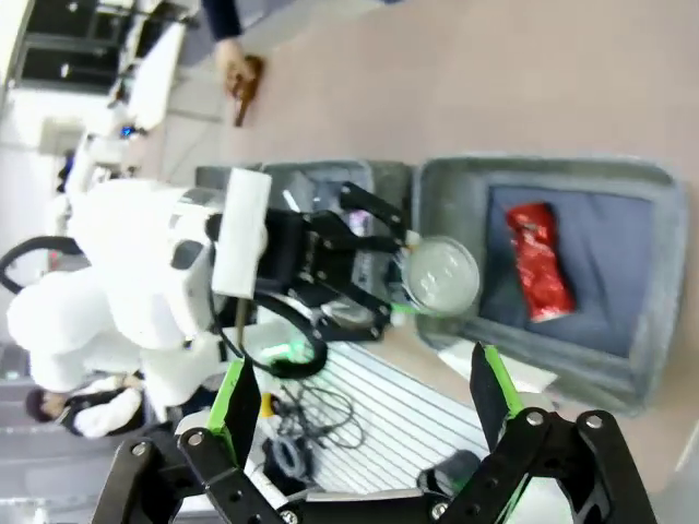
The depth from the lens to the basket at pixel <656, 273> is 31.1 cm.
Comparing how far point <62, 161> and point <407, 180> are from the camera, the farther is point <62, 161>.
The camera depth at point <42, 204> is 411.2 cm.
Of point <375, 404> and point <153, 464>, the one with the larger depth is point <375, 404>.
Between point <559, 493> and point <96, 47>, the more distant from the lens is point <96, 47>.
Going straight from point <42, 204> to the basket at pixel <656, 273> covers 588.9 cm.
